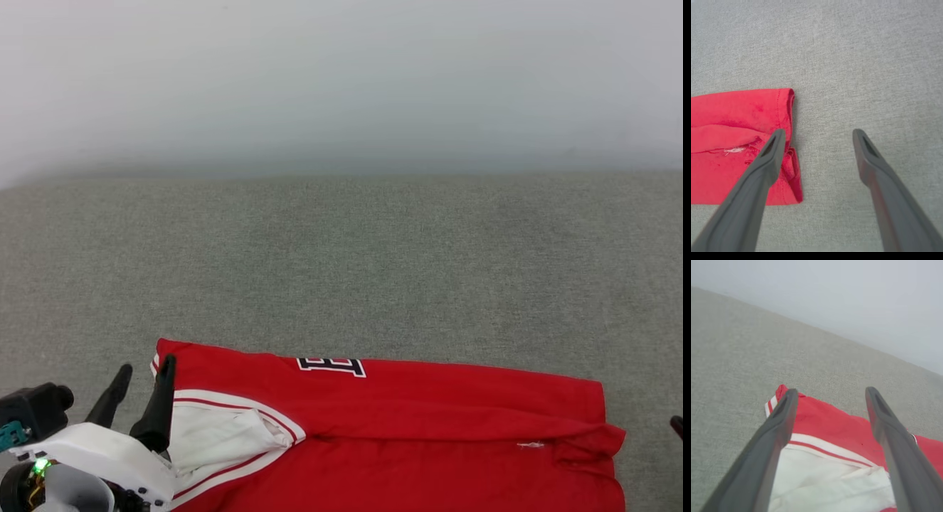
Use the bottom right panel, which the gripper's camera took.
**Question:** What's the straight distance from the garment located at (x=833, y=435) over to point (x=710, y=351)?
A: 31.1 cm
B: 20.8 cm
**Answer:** B

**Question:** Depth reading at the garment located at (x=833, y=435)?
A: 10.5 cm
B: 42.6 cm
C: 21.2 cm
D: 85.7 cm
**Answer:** C

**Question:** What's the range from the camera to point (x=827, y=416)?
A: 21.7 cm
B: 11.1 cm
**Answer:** A

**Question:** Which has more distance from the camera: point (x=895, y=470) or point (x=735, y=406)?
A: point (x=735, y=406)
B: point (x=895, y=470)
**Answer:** A

